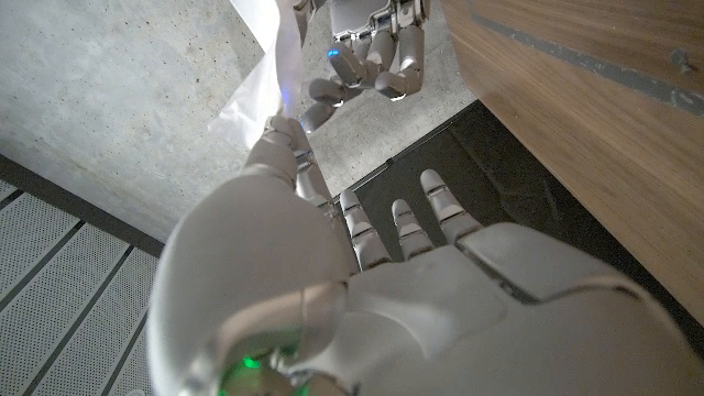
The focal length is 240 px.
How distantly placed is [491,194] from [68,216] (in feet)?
4.85

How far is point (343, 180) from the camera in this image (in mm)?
1034

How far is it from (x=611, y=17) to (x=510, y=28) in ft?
0.65

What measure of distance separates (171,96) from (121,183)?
17.96 inches

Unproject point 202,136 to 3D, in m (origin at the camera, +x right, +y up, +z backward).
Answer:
(-0.523, 0.226, -0.891)

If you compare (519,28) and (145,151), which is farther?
(145,151)

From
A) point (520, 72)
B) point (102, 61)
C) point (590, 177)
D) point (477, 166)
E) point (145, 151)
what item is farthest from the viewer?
point (145, 151)

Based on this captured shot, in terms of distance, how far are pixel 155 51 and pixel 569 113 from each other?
1.01 m

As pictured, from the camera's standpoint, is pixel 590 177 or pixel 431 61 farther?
pixel 431 61

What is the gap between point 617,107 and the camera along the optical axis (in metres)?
0.26

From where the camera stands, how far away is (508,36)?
0.41 metres

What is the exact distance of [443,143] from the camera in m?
0.77

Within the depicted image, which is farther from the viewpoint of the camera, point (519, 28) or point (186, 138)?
point (186, 138)

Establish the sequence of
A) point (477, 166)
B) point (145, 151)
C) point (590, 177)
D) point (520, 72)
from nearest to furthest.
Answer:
1. point (590, 177)
2. point (520, 72)
3. point (477, 166)
4. point (145, 151)

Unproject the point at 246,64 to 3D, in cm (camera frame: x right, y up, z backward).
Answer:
(-30.7, 39.6, -75.4)

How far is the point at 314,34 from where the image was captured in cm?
71.0

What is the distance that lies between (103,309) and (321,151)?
100.5 cm

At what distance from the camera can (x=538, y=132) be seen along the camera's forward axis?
0.46m

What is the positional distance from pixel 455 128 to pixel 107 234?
1.43m

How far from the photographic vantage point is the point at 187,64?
75.0 cm

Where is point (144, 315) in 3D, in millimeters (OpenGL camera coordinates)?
(-857, -432, -1039)

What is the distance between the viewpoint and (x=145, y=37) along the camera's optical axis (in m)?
0.71

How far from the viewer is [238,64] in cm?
75.3
